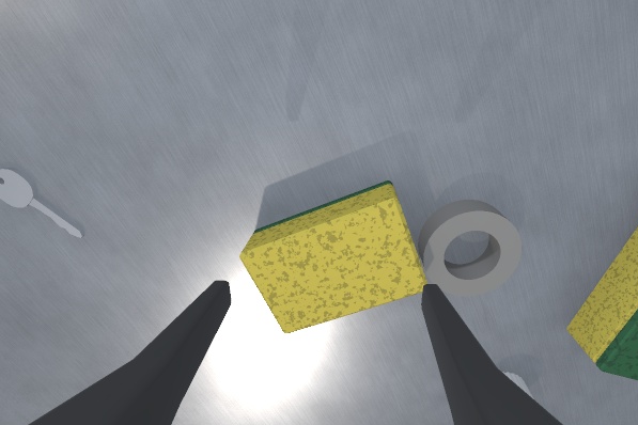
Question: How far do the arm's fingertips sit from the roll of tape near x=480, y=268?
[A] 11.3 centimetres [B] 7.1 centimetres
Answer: A

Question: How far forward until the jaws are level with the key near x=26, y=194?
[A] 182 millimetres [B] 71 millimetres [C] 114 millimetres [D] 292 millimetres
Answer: B

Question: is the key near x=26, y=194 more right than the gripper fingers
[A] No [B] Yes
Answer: A

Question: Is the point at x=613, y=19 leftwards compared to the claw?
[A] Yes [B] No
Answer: B

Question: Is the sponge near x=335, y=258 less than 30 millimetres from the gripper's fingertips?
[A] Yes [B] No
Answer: B

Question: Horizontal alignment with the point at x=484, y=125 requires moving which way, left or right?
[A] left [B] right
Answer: B

